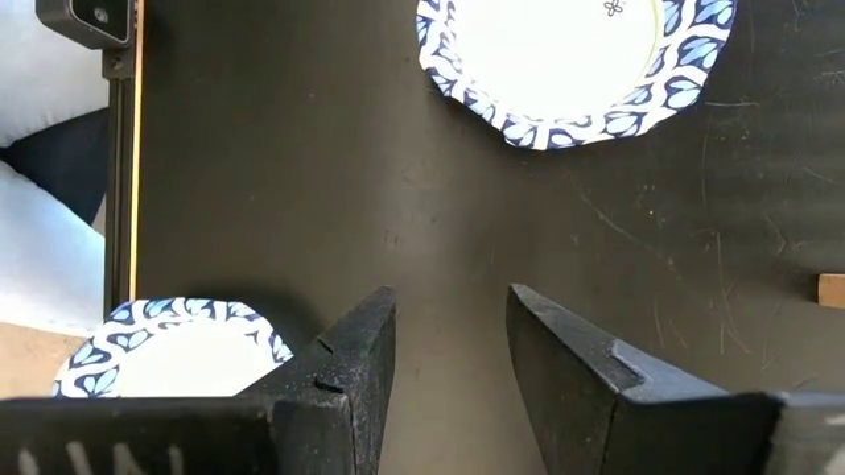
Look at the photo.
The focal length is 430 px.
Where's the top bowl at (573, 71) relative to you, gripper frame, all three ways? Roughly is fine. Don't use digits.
Right eighty-nine millimetres; up fifty-nine millimetres; forward two hundred five millimetres
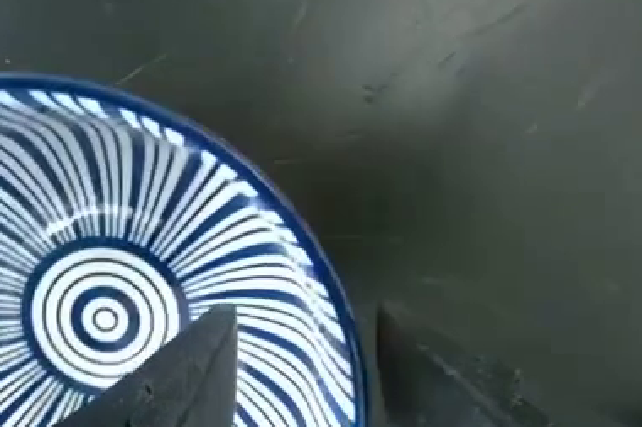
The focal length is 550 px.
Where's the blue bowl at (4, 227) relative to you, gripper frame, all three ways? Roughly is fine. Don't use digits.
Left seventy-five millimetres; up nine millimetres; forward thirty-five millimetres
